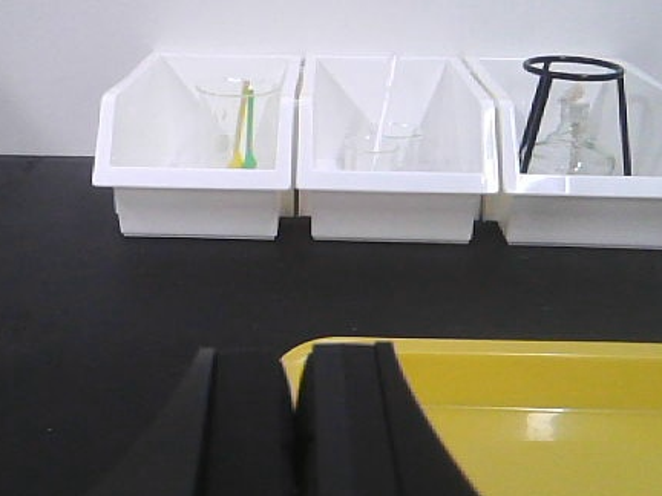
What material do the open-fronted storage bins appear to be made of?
Most likely plastic.
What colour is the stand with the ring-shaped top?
The stand with the ring-shaped top is black.
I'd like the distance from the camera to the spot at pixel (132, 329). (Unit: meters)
0.479
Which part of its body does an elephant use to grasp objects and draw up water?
An elephant uses its trunk to grasp objects and draw up water.
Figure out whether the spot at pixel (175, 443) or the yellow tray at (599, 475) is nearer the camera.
spot at pixel (175, 443)
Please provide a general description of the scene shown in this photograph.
The photograph shows a dark work surface with a row of open-fronted storage bins holding transparent vessels and other items along the back. A shallow tray occupies the lower right, and the dark jaws of a gripper extend into view from the bottom edge. A plain, pale wall stands behind the bins.
